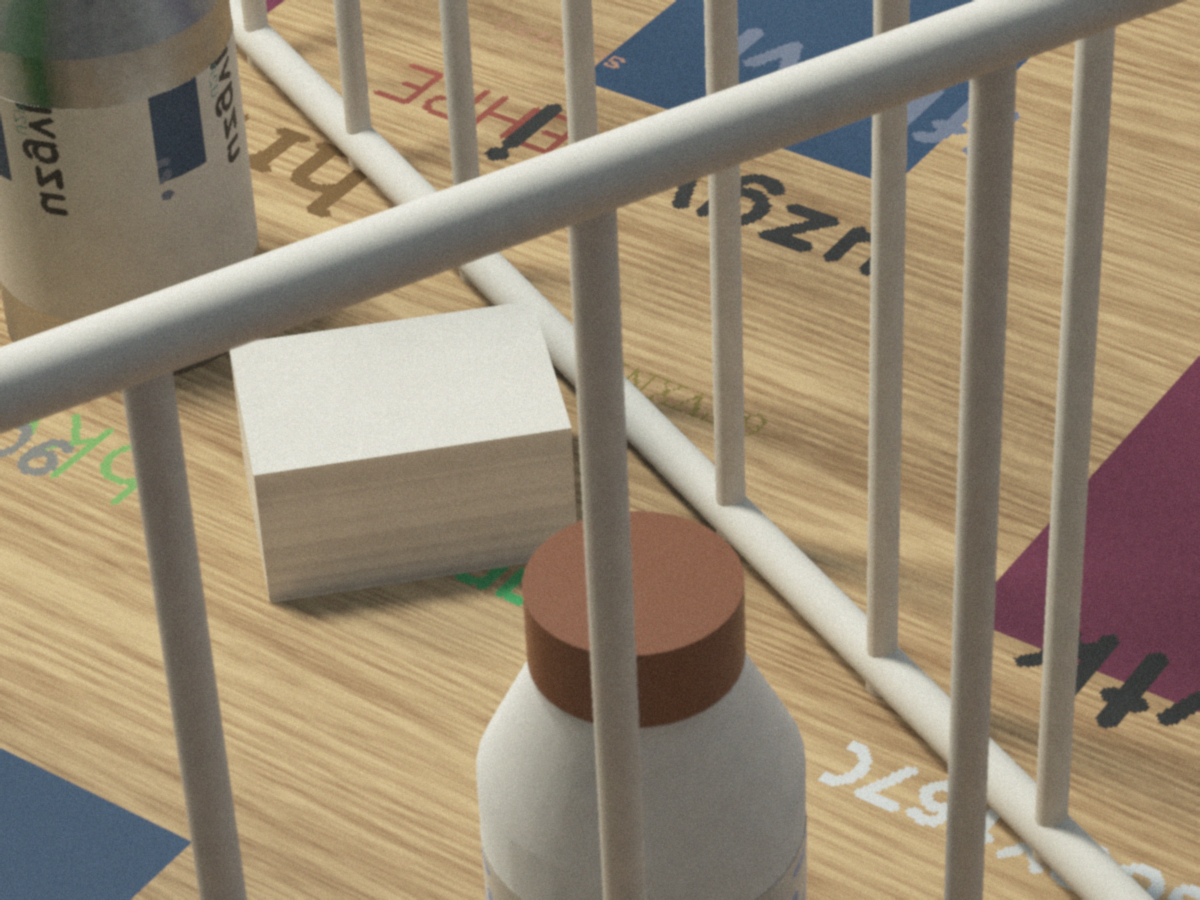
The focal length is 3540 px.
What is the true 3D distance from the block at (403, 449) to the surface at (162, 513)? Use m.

0.25m

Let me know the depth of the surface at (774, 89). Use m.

0.39m

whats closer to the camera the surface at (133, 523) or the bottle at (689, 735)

The bottle at (689, 735)

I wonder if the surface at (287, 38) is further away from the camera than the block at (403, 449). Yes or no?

Yes

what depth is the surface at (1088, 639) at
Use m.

0.63m

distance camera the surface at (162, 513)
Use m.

0.38m

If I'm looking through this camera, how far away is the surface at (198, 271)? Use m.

0.69m

